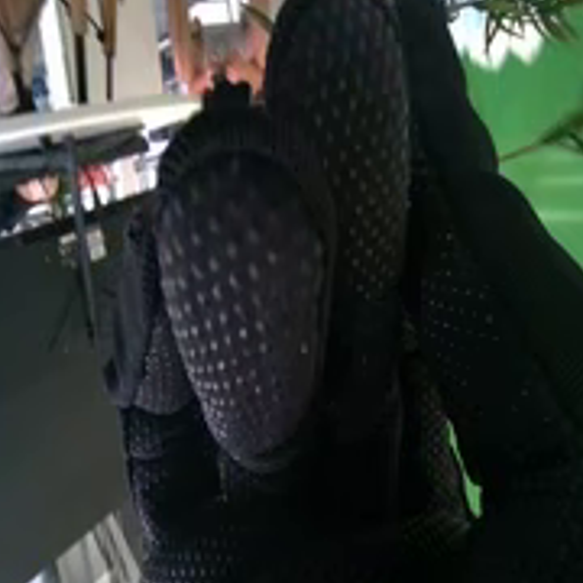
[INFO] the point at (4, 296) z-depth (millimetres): 627
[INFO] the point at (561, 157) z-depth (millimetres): 1087
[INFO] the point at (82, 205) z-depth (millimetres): 683
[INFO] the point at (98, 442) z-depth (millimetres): 752
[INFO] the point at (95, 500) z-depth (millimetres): 747
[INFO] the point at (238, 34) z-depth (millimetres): 2143
